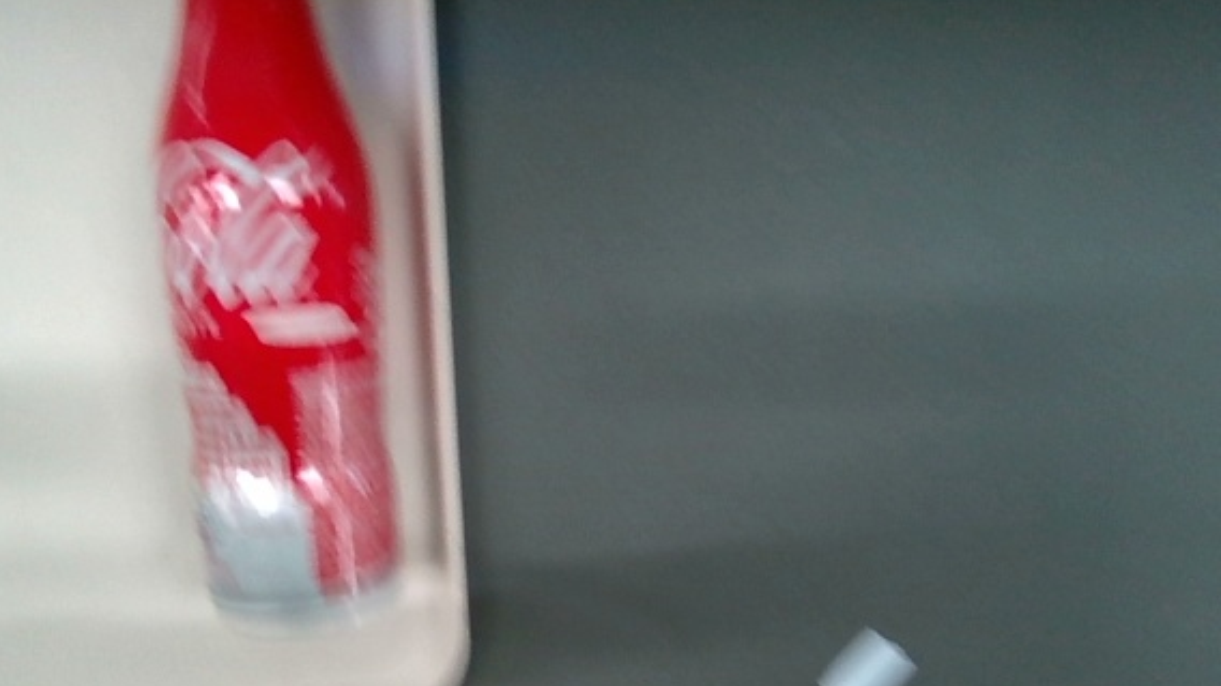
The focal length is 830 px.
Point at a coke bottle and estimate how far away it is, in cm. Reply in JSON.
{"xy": [263, 188], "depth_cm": 18.8}
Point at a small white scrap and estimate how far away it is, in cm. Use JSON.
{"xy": [873, 667], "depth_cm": 29.4}
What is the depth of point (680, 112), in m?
0.242
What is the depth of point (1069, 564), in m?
0.295
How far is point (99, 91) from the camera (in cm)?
22.2
